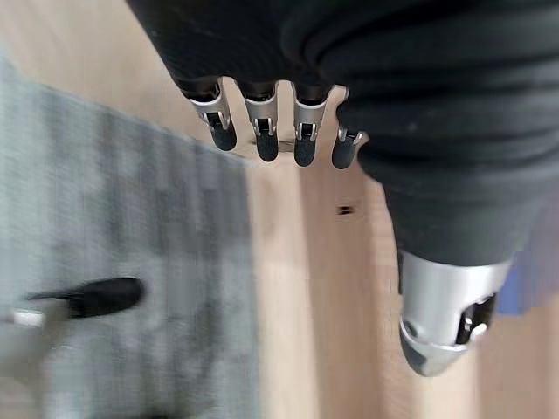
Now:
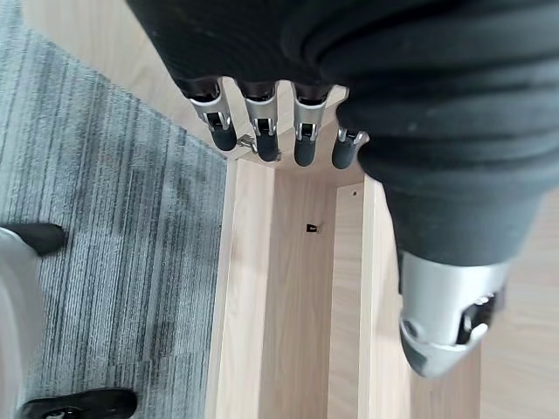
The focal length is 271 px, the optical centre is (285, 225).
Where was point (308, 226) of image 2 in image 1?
[342, 209]
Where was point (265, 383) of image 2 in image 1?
[320, 374]
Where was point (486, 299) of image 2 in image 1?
on the gripper
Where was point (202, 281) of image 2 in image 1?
[242, 284]
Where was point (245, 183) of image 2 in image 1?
[267, 182]
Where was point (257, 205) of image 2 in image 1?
[283, 202]
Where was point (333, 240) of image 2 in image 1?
[368, 221]
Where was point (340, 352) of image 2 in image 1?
[392, 334]
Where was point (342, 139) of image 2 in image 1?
on the gripper
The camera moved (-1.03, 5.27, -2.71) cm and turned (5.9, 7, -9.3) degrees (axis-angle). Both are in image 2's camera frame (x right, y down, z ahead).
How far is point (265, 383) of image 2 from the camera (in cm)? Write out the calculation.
Same point in image 1: (320, 374)
Lens distortion: small
Corrected for the turn = (320, 374) rotated by (-5.9, -7, 9.3) degrees = (260, 413)
Parallax in y = 413 − 383 = 30 px
Pixels from centre = 413 − 225 = 188 px
Depth = (focal length × move down − pixels from centre × move ahead) ÷ parallax = (271 × 5.27 − 188 × (-2.71)) ÷ 30 = (1428.17 − (-509.48)) ÷ 30 = 1937.65 ÷ 30 = 64.6 cm
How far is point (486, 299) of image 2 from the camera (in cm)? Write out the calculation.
Same point in image 1: it moves with the camera, so can't triangulate
Depth ≈ 6.2 cm
